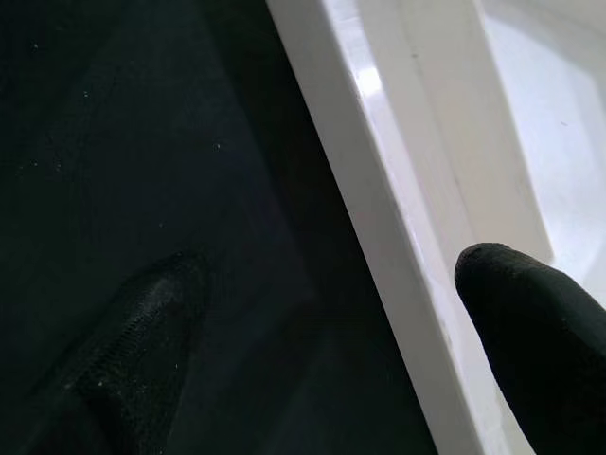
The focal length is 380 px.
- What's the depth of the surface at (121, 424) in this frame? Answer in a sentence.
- That's 0.061 metres.
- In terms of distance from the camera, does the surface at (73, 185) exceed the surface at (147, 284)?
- yes
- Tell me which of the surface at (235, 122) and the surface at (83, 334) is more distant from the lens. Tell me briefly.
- The surface at (235, 122).
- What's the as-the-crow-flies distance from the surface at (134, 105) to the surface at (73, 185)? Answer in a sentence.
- My estimate is 0.034 metres.
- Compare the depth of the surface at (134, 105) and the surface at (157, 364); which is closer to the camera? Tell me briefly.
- The surface at (157, 364), I think.
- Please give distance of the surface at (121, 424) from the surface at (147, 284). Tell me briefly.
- 0.026 metres
